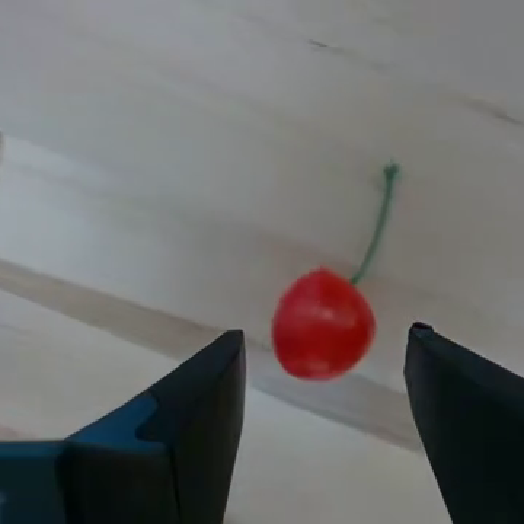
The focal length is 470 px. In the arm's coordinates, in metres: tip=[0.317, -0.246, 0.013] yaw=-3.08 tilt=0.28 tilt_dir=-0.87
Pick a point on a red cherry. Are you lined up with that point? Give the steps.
Red cherry: at (320, 323)
Where the gripper would land: (322, 349)
Gap right in the picture ≈ -0.001 m
Gap up in the picture ≈ 0.007 m
Picture right, in the arm's axes = (cos(yaw), sin(yaw)) = (cos(-3.08), sin(-3.08)) = (-0.998, -0.062)
Picture up, in the arm's axes = (-sin(yaw), cos(yaw)) = (0.062, -0.998)
Move = gap right × picture right + gap up × picture up = -0.001 × (-0.998, -0.062) + 0.007 × (0.062, -0.998) = (0.001, -0.007) m
New position = tip + move = (0.317, -0.246) + (0.001, -0.007) = (0.318, -0.253) m
Length of the move = √(0.001² + (-0.007)²) = 0.007 m
Lined up (within 0.02 m)? 0.007 < 0.02, so yes
